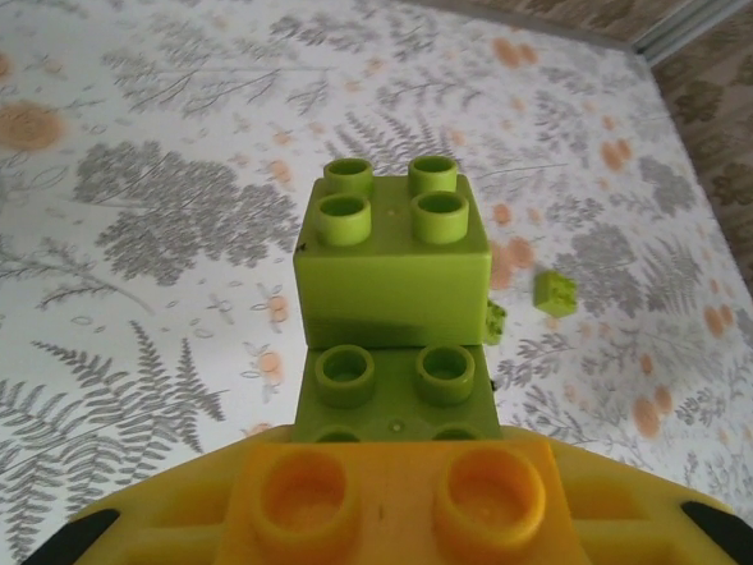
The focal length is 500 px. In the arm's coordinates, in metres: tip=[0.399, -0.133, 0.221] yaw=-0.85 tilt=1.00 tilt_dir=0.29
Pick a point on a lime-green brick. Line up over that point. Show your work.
Lime-green brick: at (556, 290)
Spot straight below the gripper: (398, 451)
Offset right in the picture ≈ 0.281 m
Offset up in the picture ≈ 0.149 m
Picture right, in the arm's axes = (cos(yaw), sin(yaw)) = (cos(-0.85), sin(-0.85)) = (0.660, -0.751)
Picture up, in the arm's axes = (-sin(yaw), cos(yaw)) = (0.751, 0.660)
Move = offset right · picture right + offset up · picture up = 0.281 · (0.660, -0.751) + 0.149 · (0.751, 0.660) = (0.297, -0.113) m
New position = tip + move = (0.399, -0.133) + (0.297, -0.113) = (0.696, -0.246) m
Distance to move = √(0.297² + (-0.113)²) = 0.318 m
Lined up before moving (within 0.02 m)? 0.318 ≥ 0.02, so no
